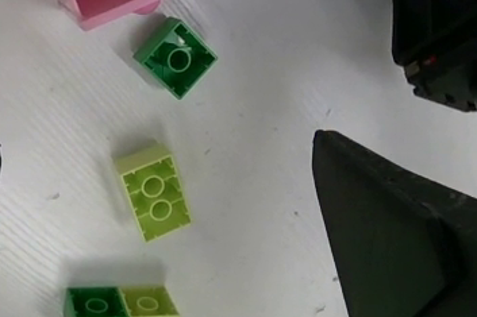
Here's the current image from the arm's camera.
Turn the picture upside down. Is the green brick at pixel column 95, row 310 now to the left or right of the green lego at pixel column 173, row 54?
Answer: right
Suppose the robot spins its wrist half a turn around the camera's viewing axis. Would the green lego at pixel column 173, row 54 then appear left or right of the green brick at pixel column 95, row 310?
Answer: left
